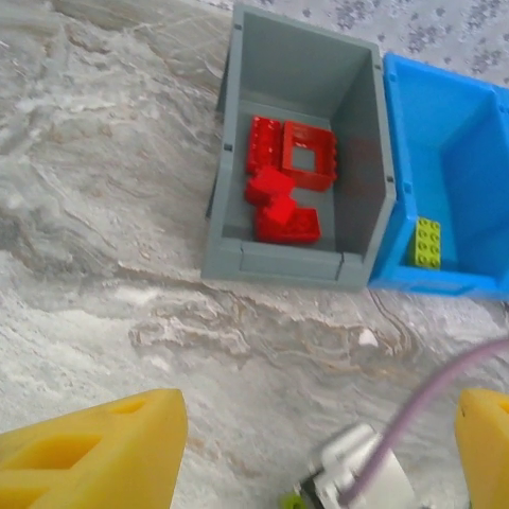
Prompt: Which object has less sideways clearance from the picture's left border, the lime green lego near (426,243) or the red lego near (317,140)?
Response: the red lego

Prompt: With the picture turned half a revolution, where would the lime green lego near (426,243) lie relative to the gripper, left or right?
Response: left

